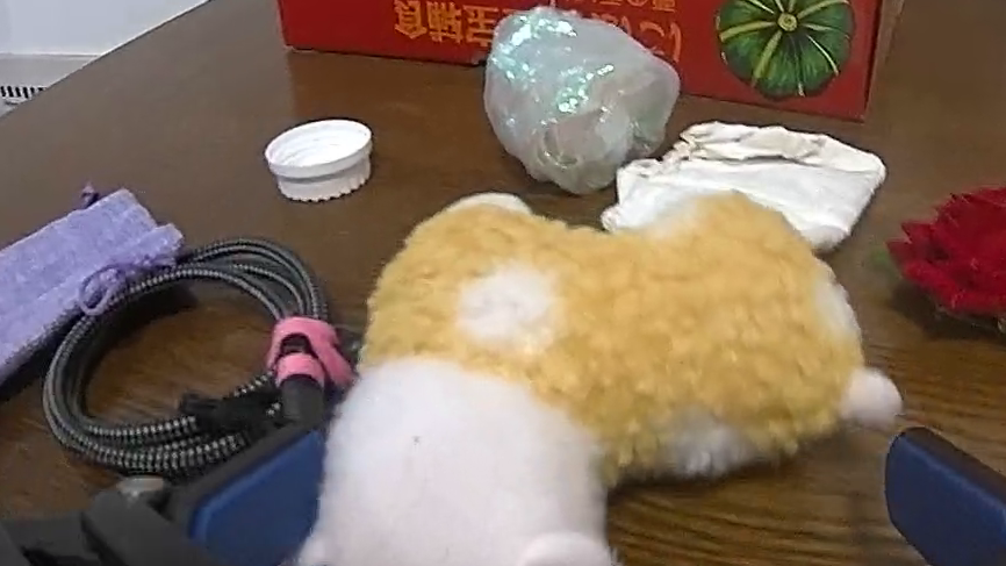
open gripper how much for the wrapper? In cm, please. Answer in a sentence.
The physical width of the wrapper comes out to 6.6 centimeters.
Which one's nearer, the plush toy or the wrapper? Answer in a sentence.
Between the wrapper and the plush toy, the nearer to the camera turns out to be the plush toy.
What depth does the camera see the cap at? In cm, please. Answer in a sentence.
The camera's distance to the cap comes out to 30.2 centimeters.
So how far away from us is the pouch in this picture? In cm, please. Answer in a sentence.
The camera sees the pouch at a depth of 23.1 centimeters.
